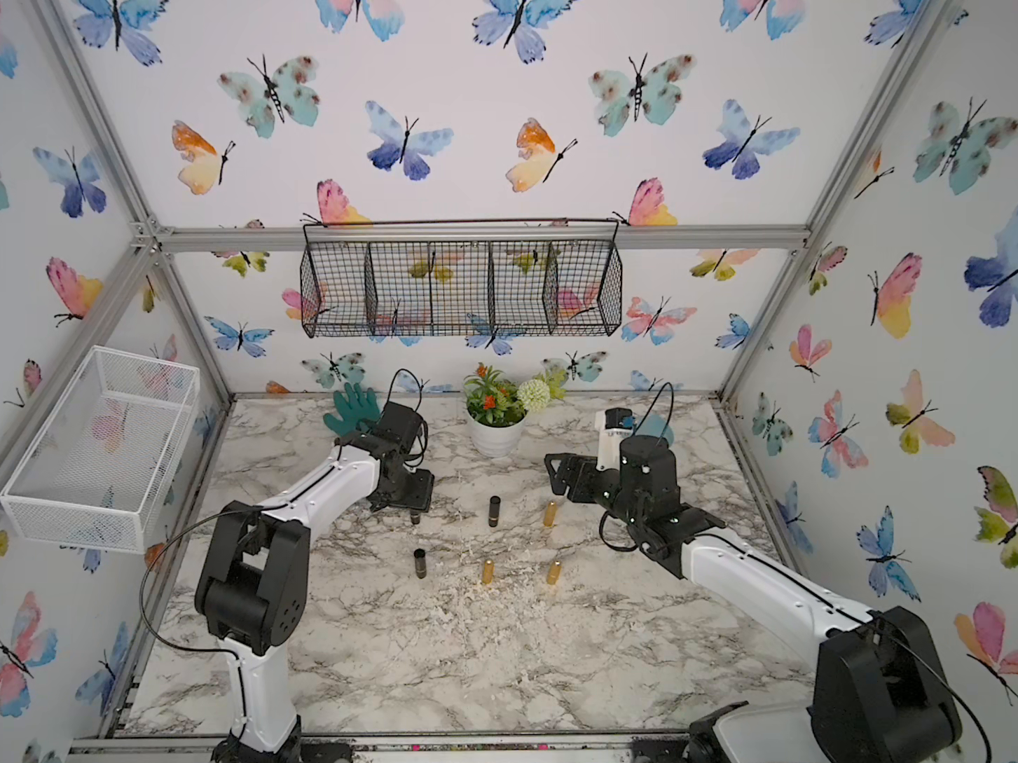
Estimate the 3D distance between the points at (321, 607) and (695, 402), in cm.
93.5
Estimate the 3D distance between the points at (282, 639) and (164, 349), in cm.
75.4
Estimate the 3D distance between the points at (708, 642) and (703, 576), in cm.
37.5
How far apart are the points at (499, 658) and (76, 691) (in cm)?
65.0
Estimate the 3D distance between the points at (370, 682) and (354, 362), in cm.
68.2
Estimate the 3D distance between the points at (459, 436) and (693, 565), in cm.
64.0
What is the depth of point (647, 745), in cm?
77.2
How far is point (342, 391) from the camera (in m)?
1.23
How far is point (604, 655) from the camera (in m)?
0.86
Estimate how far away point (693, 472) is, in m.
1.10
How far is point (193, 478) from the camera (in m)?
1.15
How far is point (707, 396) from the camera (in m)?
1.24
